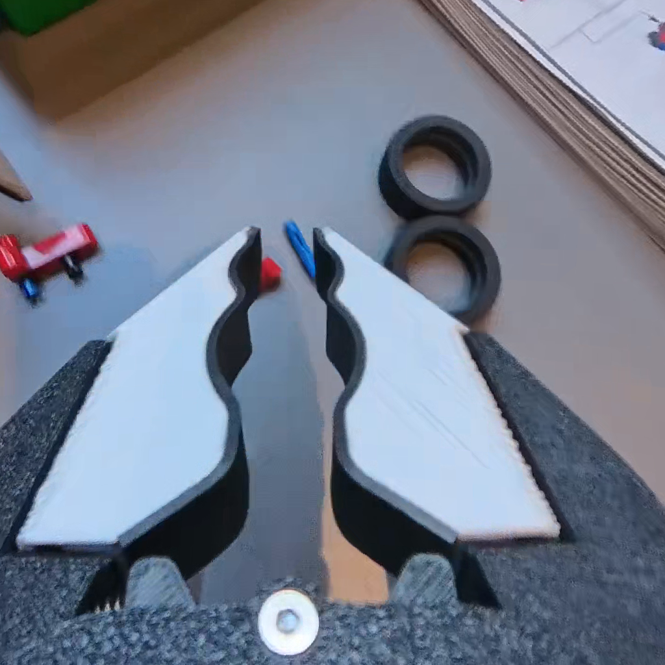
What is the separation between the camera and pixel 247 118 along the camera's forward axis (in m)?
0.20

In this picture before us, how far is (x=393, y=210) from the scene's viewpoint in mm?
208

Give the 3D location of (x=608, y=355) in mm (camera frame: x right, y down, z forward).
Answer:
(105, 6, 212)

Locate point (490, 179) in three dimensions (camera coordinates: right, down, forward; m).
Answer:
(0.059, -0.061, 0.202)

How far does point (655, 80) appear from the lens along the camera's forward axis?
0.704ft

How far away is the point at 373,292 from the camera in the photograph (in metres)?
0.11

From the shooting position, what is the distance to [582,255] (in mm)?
219

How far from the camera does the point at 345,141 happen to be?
0.21 m

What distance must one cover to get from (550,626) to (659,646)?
1.1cm

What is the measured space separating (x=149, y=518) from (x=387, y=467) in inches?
1.26

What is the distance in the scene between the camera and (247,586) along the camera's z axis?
0.17 metres

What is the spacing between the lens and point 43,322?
17.6cm

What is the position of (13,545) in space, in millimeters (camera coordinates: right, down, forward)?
(-39, 25, 62)

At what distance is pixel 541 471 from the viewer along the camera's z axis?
0.250 ft
